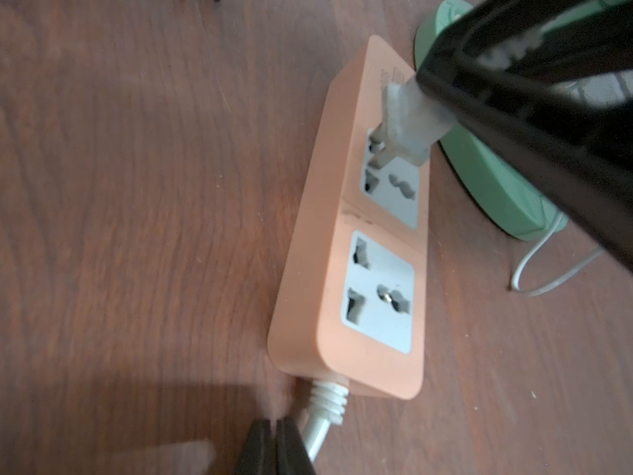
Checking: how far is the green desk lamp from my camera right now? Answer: 0.207 m.
